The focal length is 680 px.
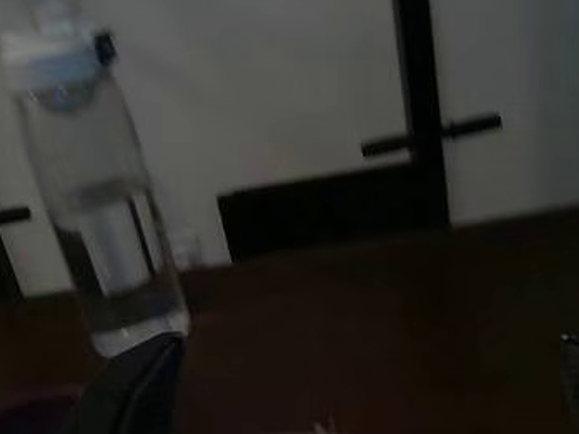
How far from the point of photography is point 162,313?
46.5cm

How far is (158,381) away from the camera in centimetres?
9.2

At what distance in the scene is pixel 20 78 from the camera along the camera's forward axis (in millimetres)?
393

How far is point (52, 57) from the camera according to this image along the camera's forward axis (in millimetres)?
386

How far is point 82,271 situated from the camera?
0.439m

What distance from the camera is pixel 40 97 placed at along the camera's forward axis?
15.50 inches
